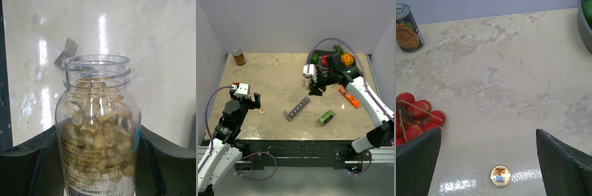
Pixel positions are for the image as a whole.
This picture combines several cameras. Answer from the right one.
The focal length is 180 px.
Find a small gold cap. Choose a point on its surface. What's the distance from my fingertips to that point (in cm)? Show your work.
Where the fingertips would meet: at (487, 132), depth ≈ 14.8 cm
Small gold cap: at (500, 175), depth ≈ 33.5 cm
Ahead = object depth - fingertip depth = 33.5 - 14.8 = 18.7 cm
Right of the fingertips ≈ 1.3 cm
Down from the fingertips ≈ 11.0 cm
Straight-line distance = √(ahead² + right² + down²) = √(18.7² + 1.3² + 11.0²) = 21.7 cm
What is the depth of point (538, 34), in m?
0.560
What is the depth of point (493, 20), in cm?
60.4
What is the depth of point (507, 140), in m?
0.383
